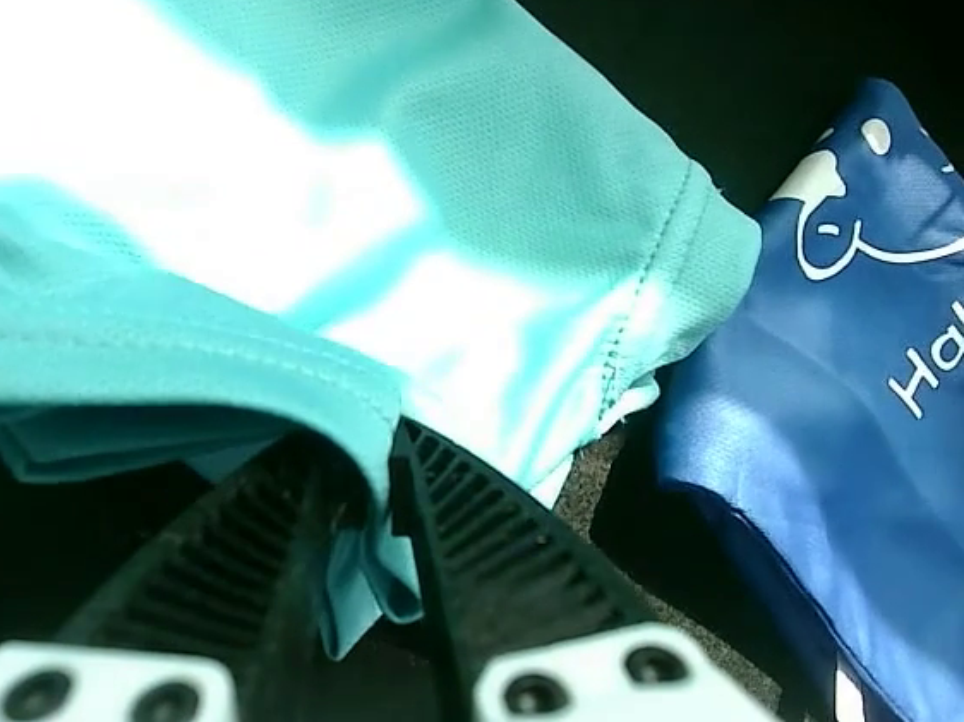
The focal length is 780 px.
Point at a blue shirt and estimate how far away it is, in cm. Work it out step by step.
Position in the image: (844, 397)
Edge pixels: (808, 153), (808, 666)
Span in pixels = 666 - 153 = 513 px
True span: about 14.0 cm
Distance from the camera = focal length * true span / span in pixels = 780 * 14.0 / 513 = 21.3 cm
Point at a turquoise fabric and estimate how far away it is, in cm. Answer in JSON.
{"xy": [210, 158], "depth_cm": 16.6}
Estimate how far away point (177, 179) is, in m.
0.163
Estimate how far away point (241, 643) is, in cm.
8.1
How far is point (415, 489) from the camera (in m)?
0.109
